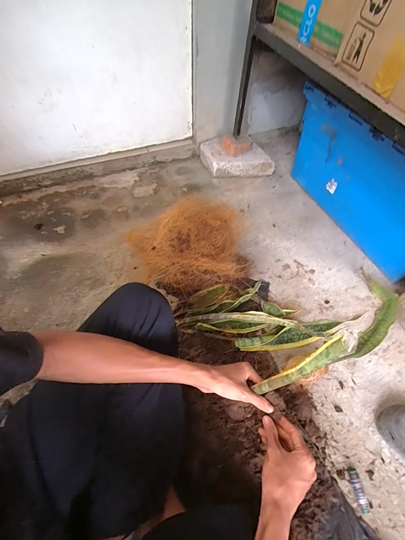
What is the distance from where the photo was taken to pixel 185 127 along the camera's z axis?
1.056 metres

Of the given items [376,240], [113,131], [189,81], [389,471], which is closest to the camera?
[389,471]

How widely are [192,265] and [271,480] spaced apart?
1.513 ft

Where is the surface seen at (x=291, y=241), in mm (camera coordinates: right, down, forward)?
(283, -90, 848)

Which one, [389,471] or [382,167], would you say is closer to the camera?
[389,471]

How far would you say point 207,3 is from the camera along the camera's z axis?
70.7cm

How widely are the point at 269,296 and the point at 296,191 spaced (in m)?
0.462

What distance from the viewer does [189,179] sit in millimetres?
1041

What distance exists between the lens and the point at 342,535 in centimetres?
45.4

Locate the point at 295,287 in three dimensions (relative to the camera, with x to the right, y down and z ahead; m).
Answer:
(0.262, 0.049, 0.748)

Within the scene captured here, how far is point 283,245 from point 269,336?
324 millimetres

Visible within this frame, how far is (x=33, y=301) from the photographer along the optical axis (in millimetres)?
735

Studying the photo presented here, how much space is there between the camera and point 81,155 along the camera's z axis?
3.359 feet

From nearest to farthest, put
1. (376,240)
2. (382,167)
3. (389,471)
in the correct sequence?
(389,471) → (382,167) → (376,240)

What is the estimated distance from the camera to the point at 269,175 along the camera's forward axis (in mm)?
1023

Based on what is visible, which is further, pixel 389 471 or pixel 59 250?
pixel 59 250

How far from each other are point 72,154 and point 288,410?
1.098 m

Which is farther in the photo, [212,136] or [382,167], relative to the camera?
[212,136]

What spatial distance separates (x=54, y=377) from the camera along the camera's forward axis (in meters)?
0.367

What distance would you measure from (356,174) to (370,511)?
0.768 metres

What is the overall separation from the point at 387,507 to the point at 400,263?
1.791ft

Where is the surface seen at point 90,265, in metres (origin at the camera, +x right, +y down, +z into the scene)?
(-0.334, -0.013, 0.792)

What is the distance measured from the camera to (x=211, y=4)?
0.711 metres
